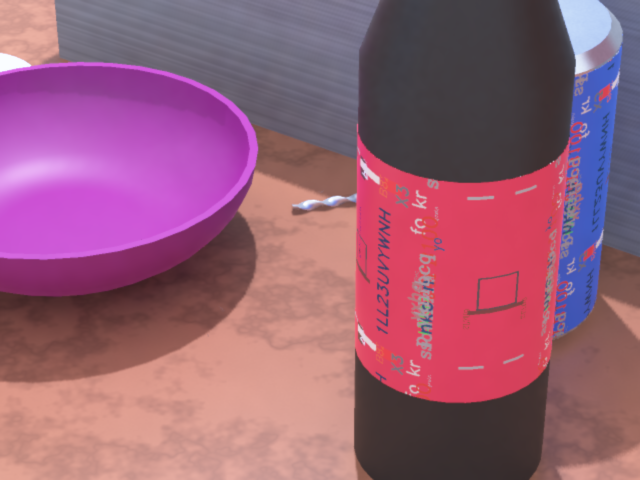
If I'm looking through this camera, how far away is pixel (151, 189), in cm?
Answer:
~69.2 centimeters.
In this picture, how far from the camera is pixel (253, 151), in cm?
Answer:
~65.1 centimeters.
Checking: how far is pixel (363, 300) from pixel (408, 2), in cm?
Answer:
~9.8 centimeters.
